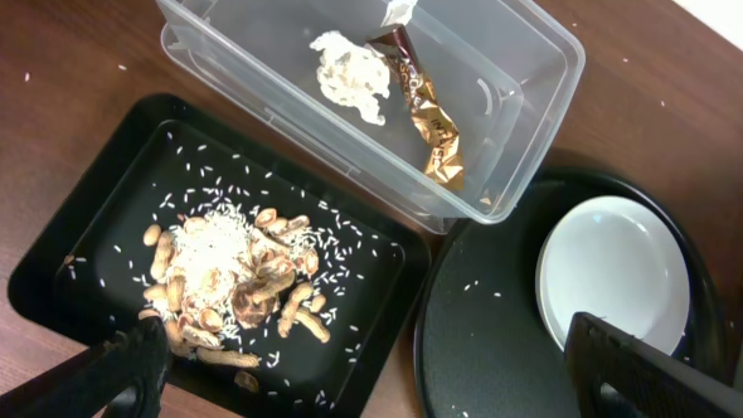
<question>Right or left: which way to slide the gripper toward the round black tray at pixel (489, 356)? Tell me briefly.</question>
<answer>right</answer>
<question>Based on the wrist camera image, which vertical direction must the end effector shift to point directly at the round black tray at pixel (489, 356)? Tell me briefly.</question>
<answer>Down, toward the round black tray at pixel (489, 356).</answer>
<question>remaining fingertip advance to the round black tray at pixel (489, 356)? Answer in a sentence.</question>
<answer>The round black tray at pixel (489, 356) is 0.215 m ahead.</answer>
